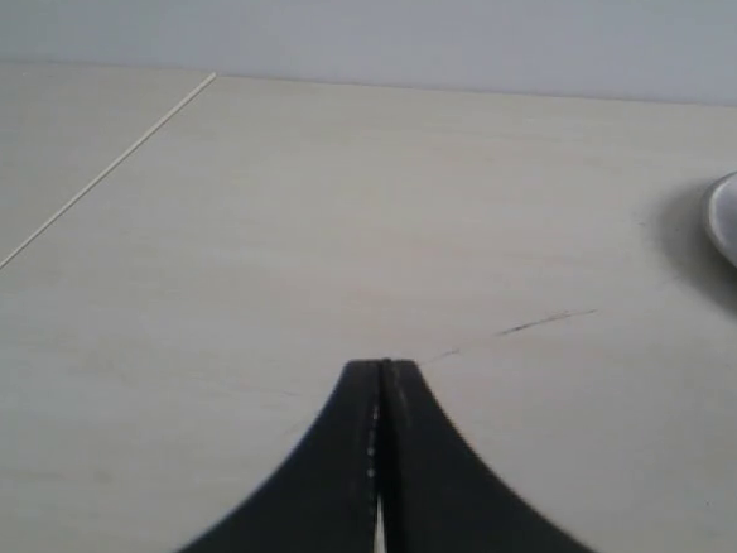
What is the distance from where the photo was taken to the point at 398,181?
524 millimetres

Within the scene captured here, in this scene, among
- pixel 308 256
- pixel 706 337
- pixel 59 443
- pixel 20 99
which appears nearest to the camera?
pixel 59 443

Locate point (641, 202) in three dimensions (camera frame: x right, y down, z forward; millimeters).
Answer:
(214, -58, 483)

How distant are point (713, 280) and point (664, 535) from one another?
0.640 ft

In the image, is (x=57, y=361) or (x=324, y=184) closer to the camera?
(x=57, y=361)

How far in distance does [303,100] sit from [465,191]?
248 mm

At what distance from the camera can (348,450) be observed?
0.085 metres

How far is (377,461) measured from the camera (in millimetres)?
100

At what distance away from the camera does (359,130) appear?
1.974 ft

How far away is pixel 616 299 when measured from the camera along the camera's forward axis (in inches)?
15.68

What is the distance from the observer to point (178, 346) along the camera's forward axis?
383 mm

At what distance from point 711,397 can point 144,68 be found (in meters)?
0.687

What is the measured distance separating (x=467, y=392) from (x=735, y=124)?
1.402 feet

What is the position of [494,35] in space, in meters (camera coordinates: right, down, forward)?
(0.128, -0.245, 0.620)

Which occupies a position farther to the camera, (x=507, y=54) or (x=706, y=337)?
(x=507, y=54)

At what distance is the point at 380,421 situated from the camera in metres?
0.096

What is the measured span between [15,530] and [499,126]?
1.615 feet

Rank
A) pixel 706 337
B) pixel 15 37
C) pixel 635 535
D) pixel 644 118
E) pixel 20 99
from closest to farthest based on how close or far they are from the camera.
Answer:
pixel 635 535
pixel 706 337
pixel 644 118
pixel 20 99
pixel 15 37

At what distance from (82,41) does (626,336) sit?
0.690 m

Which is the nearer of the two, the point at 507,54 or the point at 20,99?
the point at 507,54

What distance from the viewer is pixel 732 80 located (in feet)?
1.959

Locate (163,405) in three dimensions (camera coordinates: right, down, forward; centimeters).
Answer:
(-11.2, 7.0, 34.8)

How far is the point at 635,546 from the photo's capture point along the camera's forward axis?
0.277 m
